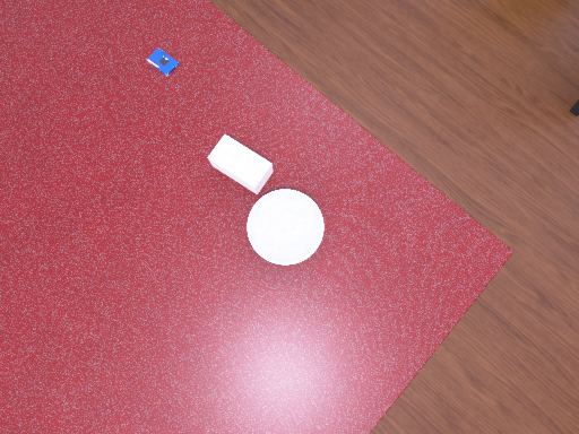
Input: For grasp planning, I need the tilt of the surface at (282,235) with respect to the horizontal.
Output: 1°
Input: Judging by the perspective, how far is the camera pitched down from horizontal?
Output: 79°
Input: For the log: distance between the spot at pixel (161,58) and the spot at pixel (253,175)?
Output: 30.4 cm
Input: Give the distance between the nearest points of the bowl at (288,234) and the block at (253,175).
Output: 1.7 cm
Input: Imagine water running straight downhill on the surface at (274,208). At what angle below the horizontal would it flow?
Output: 37°
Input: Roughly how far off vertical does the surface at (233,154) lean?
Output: 90°
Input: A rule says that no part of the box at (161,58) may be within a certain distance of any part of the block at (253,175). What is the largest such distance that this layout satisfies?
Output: 17.9 cm
